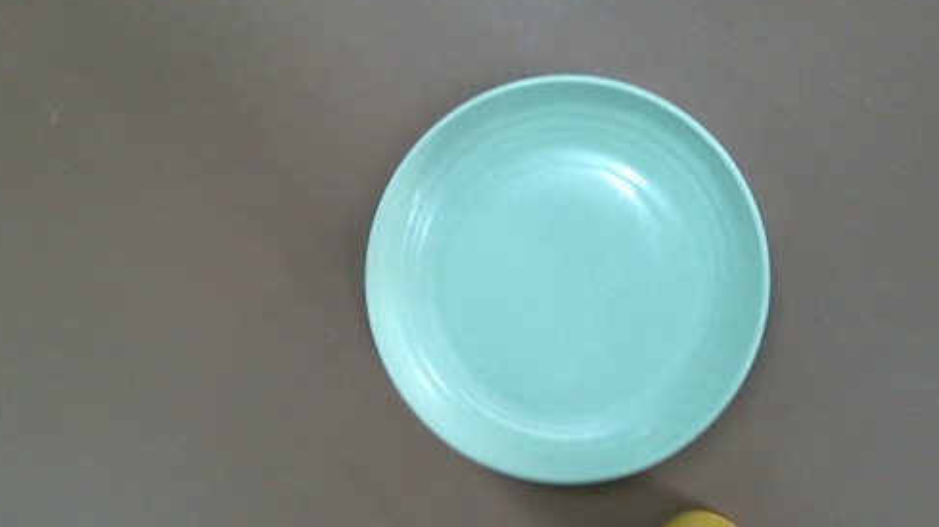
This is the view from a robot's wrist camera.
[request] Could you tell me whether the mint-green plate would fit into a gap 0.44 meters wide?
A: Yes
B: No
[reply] A
